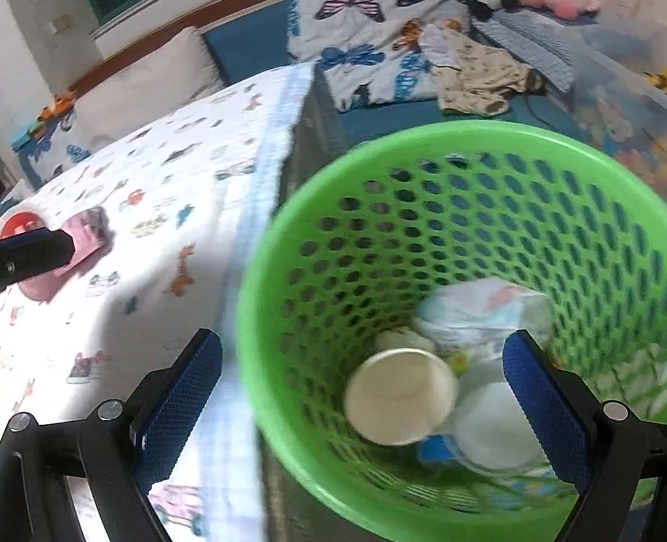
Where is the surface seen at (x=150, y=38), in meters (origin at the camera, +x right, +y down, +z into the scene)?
(-0.846, -0.997, 1.247)

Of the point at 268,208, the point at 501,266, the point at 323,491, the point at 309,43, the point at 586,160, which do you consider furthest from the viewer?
the point at 309,43

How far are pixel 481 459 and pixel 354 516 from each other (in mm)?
150

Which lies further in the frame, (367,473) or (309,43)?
(309,43)

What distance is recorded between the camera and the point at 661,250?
0.157 m

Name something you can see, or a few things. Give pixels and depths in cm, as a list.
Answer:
- white paper cup [399,395]: 24.0 cm
- green basket [478,157]: 25.5 cm
- lidded tub [497,428]: 23.9 cm

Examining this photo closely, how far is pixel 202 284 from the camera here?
246 mm

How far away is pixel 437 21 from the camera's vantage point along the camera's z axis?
0.890 m

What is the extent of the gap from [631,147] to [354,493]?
0.623 m

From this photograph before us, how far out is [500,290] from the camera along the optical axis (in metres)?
0.325

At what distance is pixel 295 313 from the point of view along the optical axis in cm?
22.7

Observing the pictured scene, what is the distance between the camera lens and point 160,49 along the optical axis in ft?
3.315

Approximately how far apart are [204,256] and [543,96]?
3.014 feet

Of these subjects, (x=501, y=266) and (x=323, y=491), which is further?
(x=501, y=266)

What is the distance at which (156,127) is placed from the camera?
539mm

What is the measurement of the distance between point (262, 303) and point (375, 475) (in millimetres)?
111

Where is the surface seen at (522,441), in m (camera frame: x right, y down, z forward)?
(0.135, 0.131, 0.226)

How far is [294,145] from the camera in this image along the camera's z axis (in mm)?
341
